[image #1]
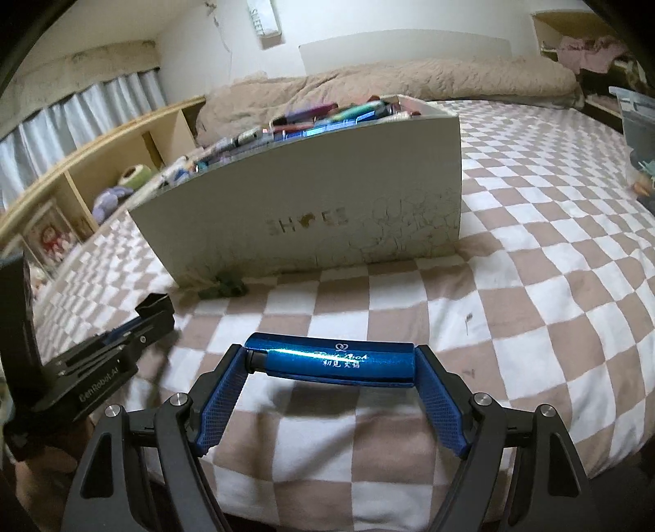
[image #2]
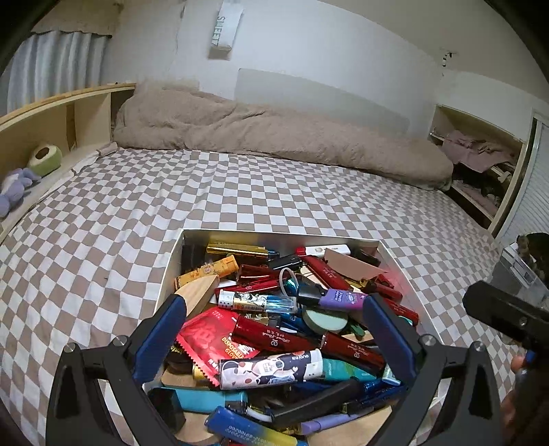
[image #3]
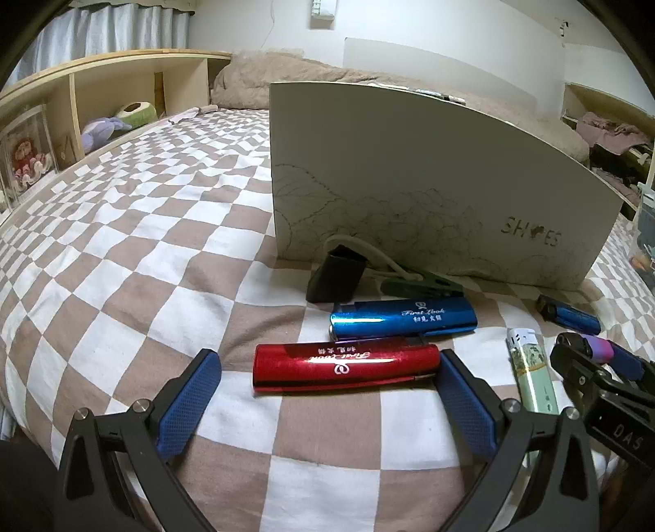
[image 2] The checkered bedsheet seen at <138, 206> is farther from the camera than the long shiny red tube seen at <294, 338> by 27 cm.
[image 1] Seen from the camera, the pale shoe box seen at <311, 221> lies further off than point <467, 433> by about 13 cm.
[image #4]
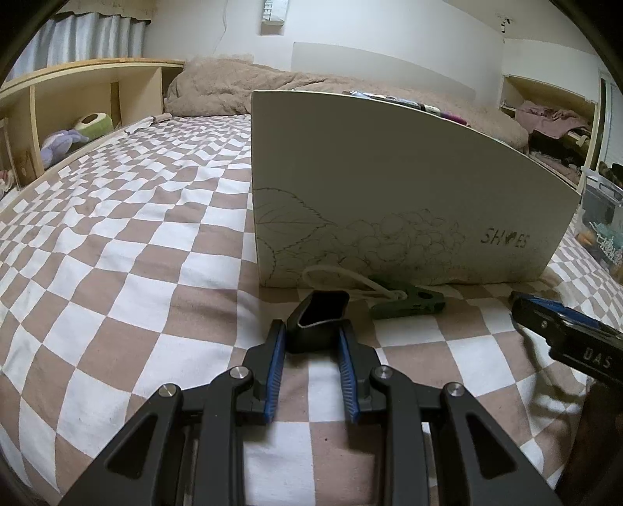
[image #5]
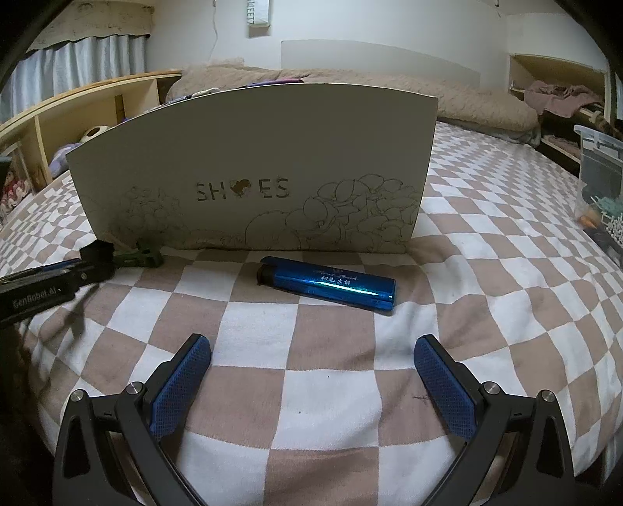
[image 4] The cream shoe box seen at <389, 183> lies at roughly 11 cm from the camera.
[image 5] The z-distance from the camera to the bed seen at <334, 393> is 9 cm.
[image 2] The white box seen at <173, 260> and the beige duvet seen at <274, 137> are 79 cm apart.
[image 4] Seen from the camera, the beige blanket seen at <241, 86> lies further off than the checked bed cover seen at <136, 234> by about 59 cm.
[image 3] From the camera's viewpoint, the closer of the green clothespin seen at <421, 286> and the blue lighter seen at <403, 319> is the blue lighter.
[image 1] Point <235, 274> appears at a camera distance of 23 cm.
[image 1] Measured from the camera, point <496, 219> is 20 cm away.
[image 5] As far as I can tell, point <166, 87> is 80 cm from the camera.
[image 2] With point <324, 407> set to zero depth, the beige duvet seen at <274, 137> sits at 73 cm.
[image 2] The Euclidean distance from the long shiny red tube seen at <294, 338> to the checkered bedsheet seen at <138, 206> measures 47 cm.
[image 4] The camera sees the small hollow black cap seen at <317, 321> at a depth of 11 cm.
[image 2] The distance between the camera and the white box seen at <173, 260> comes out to 22 cm.
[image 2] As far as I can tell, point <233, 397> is 12 cm from the camera.
